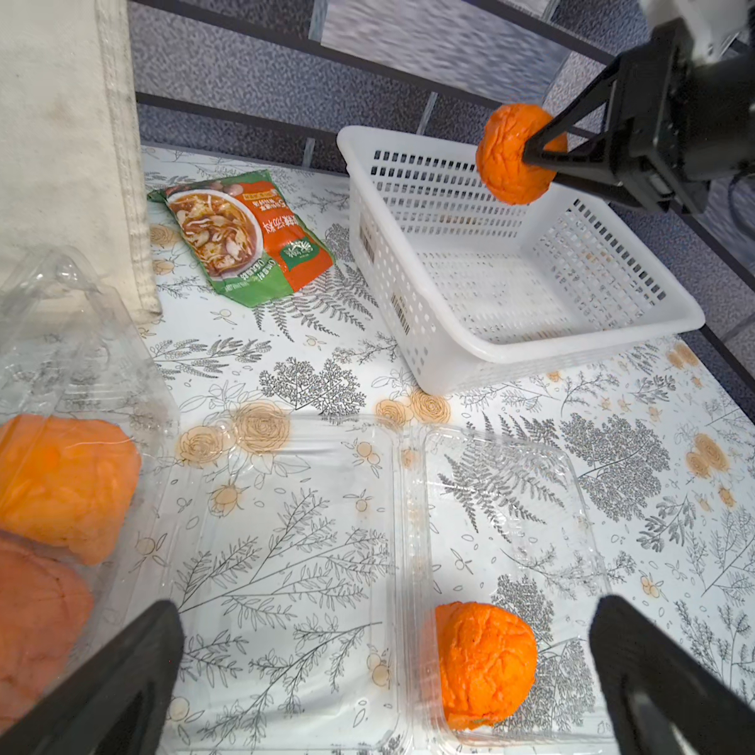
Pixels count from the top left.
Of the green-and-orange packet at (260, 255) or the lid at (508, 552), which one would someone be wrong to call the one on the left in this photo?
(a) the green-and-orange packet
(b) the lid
b
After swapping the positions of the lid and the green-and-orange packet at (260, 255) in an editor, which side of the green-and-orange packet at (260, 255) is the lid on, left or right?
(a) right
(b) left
b
